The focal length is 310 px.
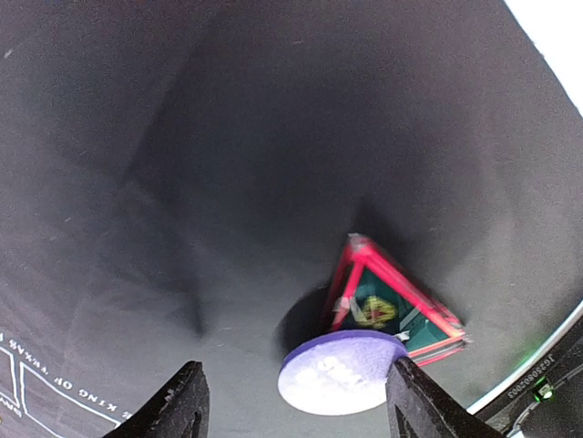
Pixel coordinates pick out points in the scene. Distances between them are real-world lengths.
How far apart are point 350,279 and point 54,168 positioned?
0.315ft

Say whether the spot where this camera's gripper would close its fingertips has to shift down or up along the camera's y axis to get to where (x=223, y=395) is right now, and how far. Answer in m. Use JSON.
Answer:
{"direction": "down", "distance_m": 0.024}

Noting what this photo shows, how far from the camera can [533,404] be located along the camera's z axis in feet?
0.378

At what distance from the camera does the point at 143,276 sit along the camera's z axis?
9.0 centimetres

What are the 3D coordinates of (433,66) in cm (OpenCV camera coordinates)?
(3.5, -3.8, 6.6)

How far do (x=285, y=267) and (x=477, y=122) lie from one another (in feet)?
0.225

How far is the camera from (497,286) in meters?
0.095

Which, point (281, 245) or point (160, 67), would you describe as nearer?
point (160, 67)

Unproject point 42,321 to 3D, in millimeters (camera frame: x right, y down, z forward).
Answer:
(-112, 46, 102)

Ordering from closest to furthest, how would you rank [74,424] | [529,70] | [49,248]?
[529,70] → [49,248] → [74,424]

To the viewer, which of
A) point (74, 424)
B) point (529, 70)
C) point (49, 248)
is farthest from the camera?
point (74, 424)

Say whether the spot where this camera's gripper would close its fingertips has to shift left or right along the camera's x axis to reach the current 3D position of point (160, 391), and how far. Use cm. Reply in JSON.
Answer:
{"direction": "left", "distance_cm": 3.8}

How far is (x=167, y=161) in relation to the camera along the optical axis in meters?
0.076

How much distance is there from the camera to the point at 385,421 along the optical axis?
0.128m

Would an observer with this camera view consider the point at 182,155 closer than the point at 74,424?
Yes

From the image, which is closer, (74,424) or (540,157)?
(540,157)

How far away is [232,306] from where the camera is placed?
0.311 feet

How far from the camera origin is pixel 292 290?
0.304 ft

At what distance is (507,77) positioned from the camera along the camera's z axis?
6.6 centimetres

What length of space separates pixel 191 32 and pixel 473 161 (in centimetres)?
8.1

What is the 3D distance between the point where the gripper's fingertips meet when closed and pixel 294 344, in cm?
1.2

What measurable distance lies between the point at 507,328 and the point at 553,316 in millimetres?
30

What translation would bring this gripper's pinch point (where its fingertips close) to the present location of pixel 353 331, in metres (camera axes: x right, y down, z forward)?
(0.016, -0.019, -0.008)

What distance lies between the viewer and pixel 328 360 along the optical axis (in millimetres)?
87

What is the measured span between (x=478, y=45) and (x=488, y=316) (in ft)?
0.314

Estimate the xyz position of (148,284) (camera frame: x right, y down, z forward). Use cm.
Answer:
(-4.7, 2.2, 9.2)

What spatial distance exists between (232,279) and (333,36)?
0.072 meters
